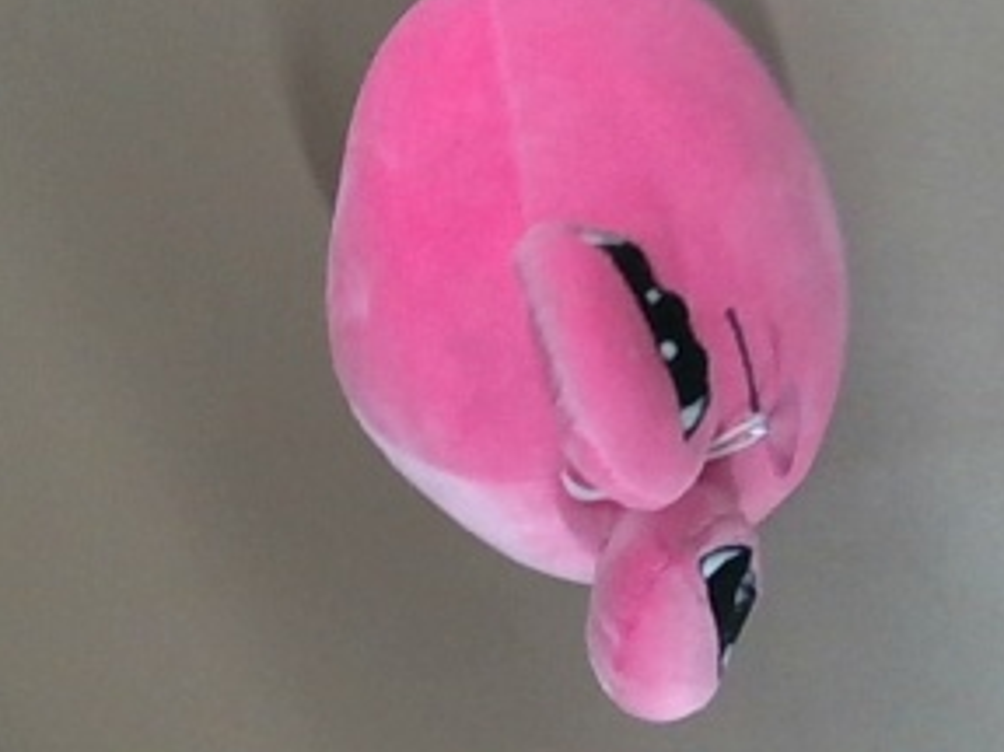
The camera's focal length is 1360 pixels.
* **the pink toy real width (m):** 0.162
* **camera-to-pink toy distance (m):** 0.283
